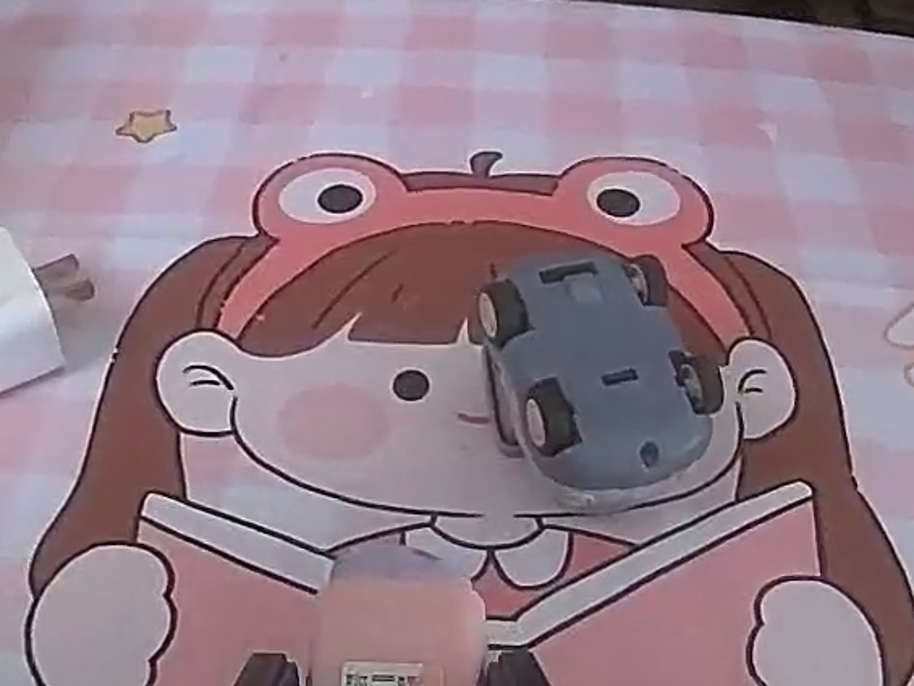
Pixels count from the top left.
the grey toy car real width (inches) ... 1.8
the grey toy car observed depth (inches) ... 10.1
